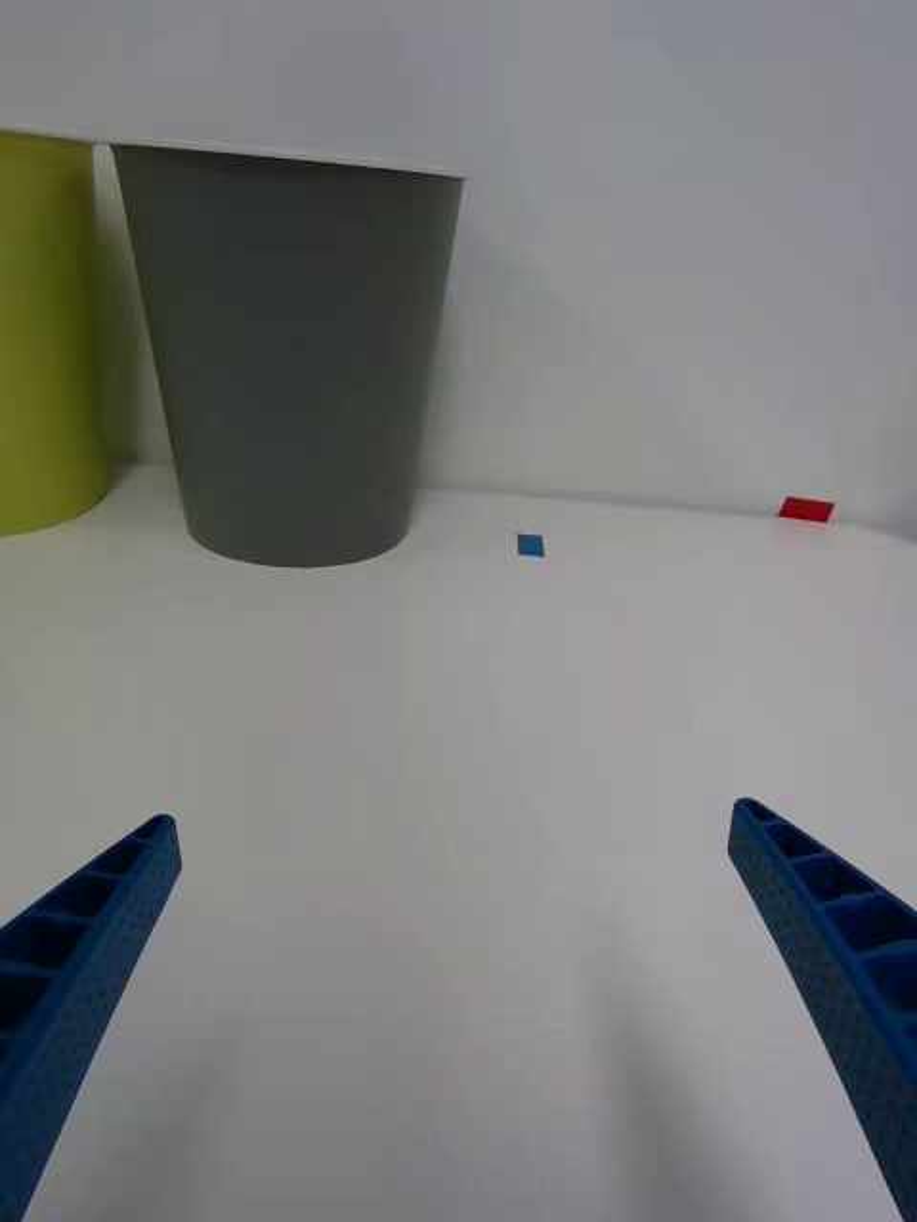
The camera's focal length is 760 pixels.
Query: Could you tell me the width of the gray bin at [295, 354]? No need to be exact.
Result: 7 in.
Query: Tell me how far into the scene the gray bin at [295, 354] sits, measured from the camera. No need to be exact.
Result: 16 in.
